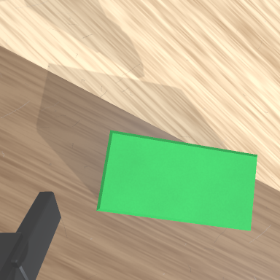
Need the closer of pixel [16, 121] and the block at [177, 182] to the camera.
The block at [177, 182]
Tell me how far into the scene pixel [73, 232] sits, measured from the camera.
127 mm
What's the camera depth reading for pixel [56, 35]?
138 mm
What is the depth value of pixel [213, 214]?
110 mm
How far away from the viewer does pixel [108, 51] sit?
140 mm
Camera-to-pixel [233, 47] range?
149 mm
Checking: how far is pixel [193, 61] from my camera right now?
145 mm
